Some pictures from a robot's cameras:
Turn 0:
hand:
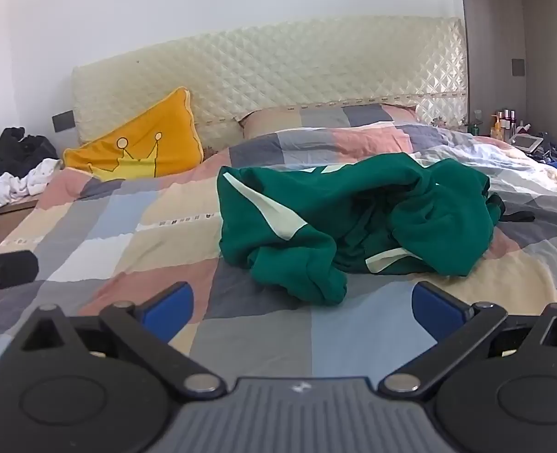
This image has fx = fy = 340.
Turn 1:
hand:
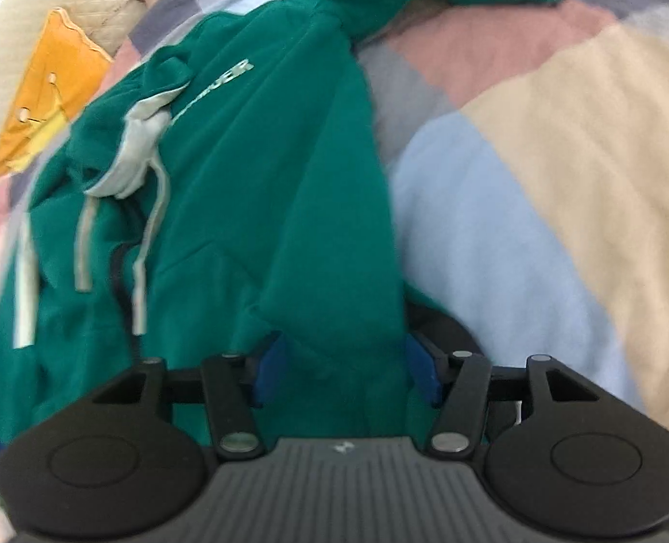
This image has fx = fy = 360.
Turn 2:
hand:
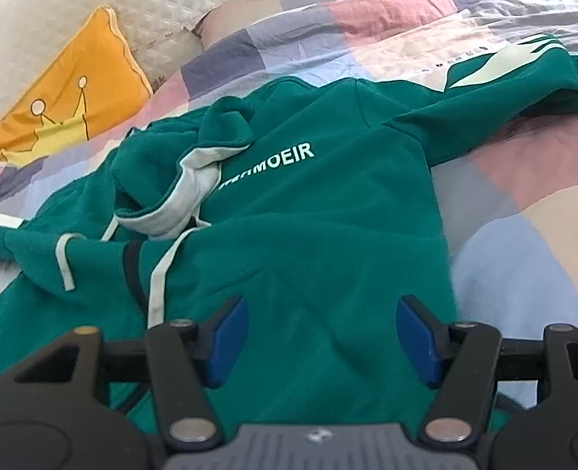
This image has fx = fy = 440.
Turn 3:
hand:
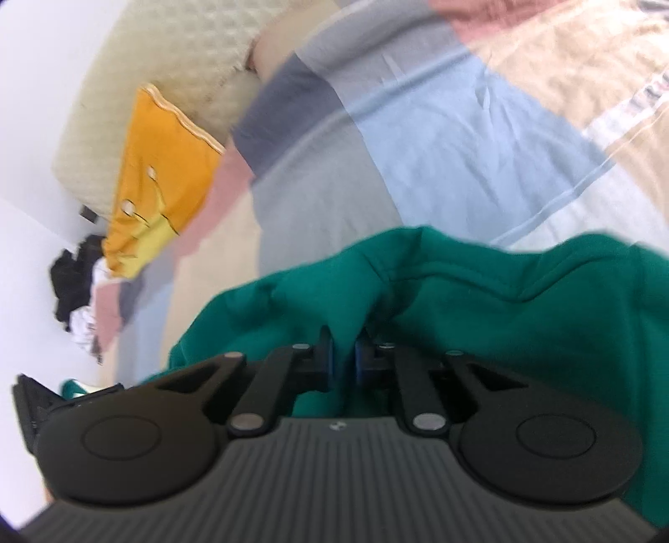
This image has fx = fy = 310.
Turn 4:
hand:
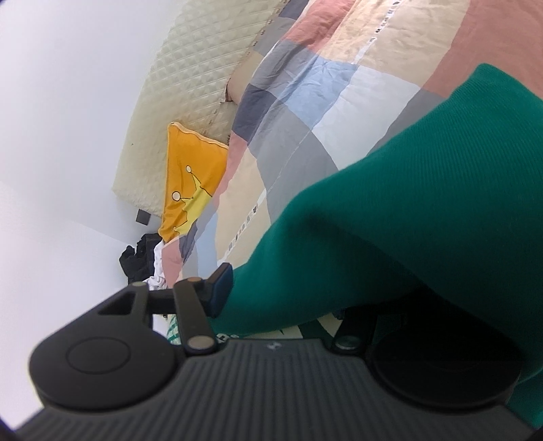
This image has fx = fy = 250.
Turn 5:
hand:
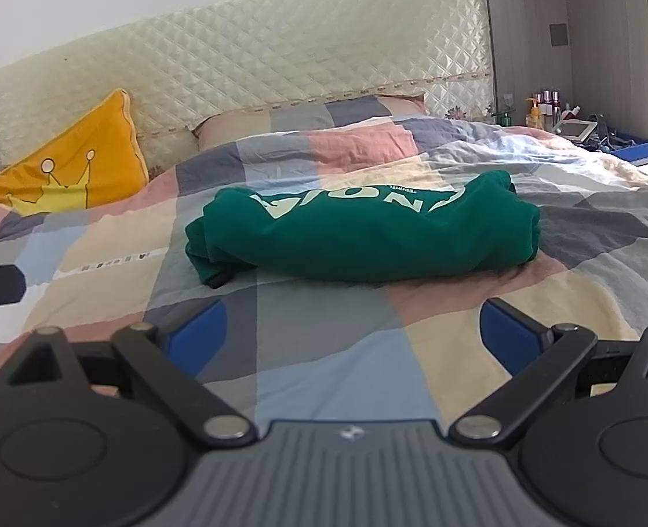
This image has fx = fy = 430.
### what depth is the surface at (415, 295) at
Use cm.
Somewhere near 50.8 cm.

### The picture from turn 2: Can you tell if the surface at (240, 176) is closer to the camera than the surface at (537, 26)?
Yes

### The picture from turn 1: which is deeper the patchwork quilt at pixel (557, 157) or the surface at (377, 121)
That's the surface at (377, 121).

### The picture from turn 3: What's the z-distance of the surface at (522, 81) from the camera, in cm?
23.2 cm or so.

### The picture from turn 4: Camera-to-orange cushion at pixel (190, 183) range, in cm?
Its depth is about 101.5 cm.

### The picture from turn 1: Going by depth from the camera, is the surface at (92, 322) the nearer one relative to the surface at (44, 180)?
Yes

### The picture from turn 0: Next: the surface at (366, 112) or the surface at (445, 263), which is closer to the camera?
The surface at (445, 263).

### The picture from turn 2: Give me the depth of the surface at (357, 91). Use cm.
I'd say 49.7 cm.

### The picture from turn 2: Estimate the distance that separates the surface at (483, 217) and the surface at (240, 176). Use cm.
Looks like 24.9 cm.

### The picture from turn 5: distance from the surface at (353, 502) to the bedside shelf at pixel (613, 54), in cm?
My estimate is 163.4 cm.

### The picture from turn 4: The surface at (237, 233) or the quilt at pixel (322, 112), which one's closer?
The quilt at pixel (322, 112) sits closer.

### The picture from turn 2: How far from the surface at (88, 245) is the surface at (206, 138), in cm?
Looks like 21.9 cm.

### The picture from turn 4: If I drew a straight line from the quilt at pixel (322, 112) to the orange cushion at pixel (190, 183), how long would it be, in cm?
approx 72.6 cm

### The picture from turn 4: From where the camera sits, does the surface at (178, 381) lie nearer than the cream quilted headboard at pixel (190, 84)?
Yes

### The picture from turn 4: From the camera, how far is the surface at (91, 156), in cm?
Approximately 113.2 cm.

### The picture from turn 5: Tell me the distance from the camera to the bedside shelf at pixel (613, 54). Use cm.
Approximately 111.0 cm.

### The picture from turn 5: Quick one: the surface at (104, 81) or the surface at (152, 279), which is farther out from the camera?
Farther: the surface at (104, 81)

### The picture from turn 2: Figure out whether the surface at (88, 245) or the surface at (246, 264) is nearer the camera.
Closer: the surface at (246, 264)

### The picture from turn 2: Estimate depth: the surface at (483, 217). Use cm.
Depth: 33.2 cm.

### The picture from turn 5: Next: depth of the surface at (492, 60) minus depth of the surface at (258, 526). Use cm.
125.6 cm more distance.

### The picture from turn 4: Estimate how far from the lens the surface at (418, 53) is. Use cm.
Looks like 28.1 cm.

